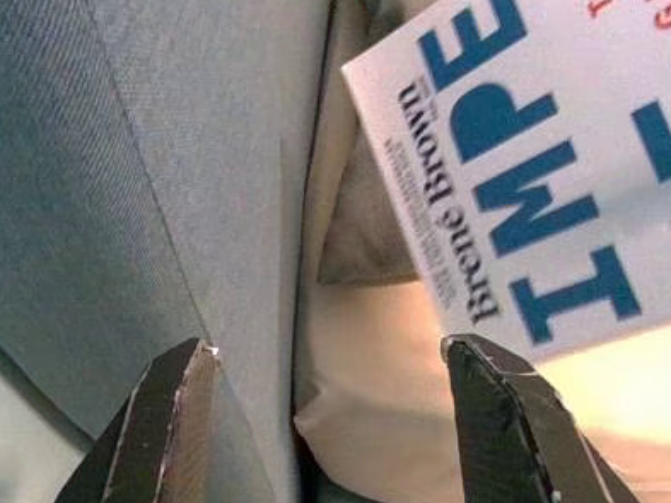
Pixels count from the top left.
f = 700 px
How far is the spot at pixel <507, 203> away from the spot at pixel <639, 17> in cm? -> 7.3 cm
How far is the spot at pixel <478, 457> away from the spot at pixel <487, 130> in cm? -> 19.3 cm
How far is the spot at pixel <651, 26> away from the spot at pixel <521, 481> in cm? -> 20.3 cm
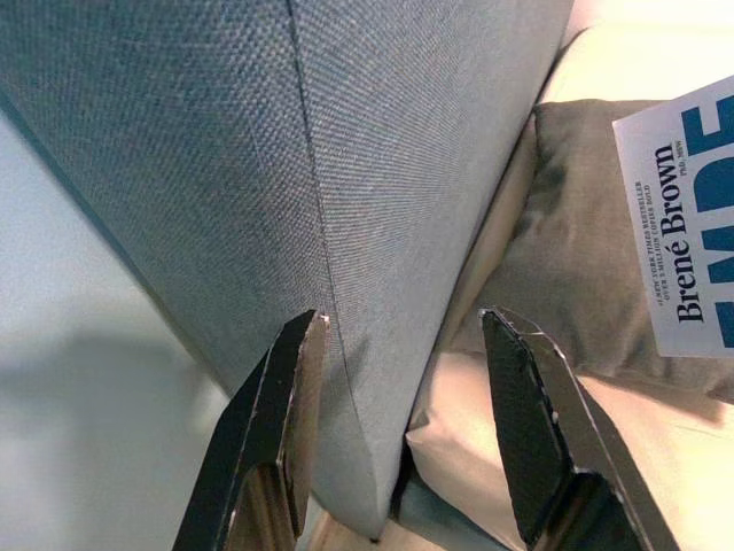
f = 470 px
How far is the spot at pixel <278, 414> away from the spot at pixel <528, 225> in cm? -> 41.2 cm
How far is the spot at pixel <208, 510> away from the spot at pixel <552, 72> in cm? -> 85.7 cm
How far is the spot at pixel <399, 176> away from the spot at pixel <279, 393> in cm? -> 11.9 cm
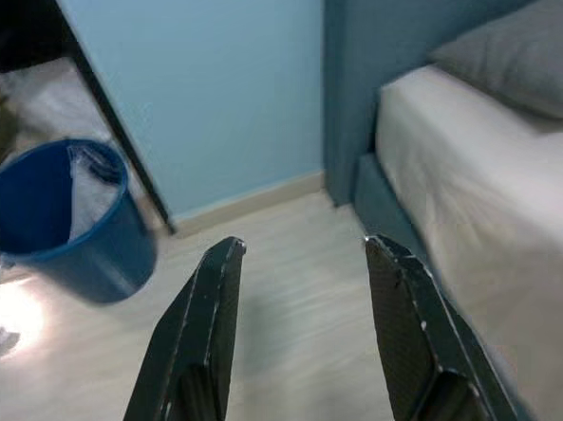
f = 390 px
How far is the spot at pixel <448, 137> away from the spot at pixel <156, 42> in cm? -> 46.2 cm
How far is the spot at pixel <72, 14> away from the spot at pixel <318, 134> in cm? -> 51.4 cm
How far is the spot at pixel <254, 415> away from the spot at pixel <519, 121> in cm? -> 66.3 cm
